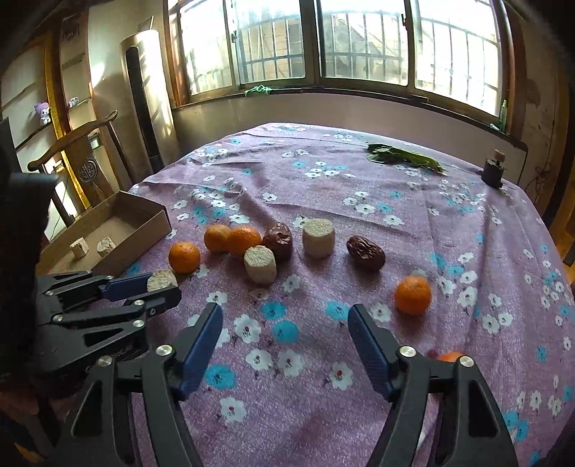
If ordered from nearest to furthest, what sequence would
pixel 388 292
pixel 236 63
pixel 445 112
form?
pixel 388 292
pixel 445 112
pixel 236 63

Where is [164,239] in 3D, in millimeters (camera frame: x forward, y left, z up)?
(272, 165, 11)

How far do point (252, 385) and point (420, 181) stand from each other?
40.8 cm

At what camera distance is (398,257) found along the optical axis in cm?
21.2

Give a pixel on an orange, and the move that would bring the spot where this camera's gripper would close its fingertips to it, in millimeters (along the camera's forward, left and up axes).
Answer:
(412, 295), offset (27, -104, -2)

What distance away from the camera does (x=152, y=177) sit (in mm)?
437

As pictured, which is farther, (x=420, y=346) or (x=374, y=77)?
(x=374, y=77)

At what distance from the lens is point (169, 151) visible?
165.3 cm

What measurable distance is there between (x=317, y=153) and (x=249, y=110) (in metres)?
1.24

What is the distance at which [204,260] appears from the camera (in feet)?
0.77

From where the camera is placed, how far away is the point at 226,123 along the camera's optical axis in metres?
1.52

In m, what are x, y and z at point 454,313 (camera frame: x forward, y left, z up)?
(0.153, -0.157, -0.060)

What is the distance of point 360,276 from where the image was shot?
20.4 centimetres

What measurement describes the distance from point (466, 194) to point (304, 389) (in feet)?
1.41

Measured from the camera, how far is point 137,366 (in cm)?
6.1

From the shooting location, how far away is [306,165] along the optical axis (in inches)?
15.91

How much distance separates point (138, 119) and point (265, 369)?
2073 mm

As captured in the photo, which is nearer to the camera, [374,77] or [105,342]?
[105,342]
